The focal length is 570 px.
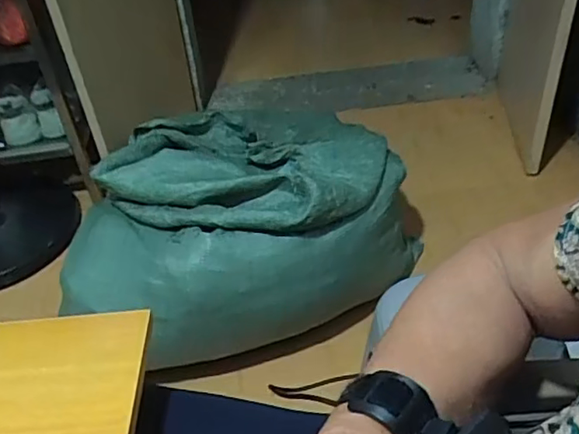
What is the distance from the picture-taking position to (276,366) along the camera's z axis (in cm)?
109.1

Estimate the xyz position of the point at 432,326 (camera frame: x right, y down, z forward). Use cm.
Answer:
(8.7, 6.7, 35.0)

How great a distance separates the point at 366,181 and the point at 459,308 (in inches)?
27.14

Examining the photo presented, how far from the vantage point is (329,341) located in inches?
43.96

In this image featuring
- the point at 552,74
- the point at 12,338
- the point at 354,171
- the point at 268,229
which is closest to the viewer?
the point at 12,338

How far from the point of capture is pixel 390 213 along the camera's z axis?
1067mm

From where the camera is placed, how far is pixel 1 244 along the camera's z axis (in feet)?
4.526

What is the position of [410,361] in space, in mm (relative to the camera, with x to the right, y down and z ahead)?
(71, 84, 332)

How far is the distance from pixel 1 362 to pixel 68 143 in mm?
977

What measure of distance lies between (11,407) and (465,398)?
34.0 centimetres

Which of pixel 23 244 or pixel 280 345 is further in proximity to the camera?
pixel 23 244

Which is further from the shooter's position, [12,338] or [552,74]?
[552,74]

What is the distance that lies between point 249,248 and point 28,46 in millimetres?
671

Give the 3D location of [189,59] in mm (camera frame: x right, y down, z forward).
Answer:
(-282, -444, 1598)

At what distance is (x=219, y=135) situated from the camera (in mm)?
1306

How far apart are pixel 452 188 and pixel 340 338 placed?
21.22 inches

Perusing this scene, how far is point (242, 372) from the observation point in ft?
3.499

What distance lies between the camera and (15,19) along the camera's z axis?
1107mm

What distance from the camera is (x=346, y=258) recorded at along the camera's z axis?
0.995 metres

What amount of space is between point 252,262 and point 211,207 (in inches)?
4.61

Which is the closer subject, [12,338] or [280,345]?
[12,338]

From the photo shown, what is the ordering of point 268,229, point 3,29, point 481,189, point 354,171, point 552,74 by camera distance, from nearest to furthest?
point 268,229 → point 354,171 → point 3,29 → point 552,74 → point 481,189

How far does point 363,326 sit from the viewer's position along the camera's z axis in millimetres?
1141
